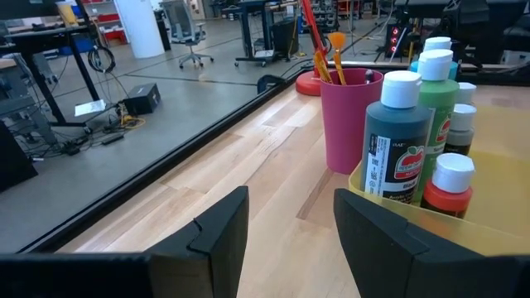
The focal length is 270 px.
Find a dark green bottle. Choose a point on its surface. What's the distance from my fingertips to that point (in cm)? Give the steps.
Where the fingertips would meet: at (292, 198), depth ~ 11.0 cm
Dark green bottle: at (397, 144), depth ~ 21.0 cm
Ahead = object depth - fingertip depth = 21.0 - 11.0 = 10.0 cm
Right of the fingertips ~ 9.2 cm
Down from the fingertips ~ -2.5 cm
Total distance = sqrt(ahead**2 + right**2 + down**2) = sqrt(10.0**2 + 9.2**2 + (-2.5)**2) = 13.8 cm
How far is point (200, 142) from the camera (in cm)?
48.5
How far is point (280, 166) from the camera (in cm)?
40.1
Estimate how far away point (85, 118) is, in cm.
257.5
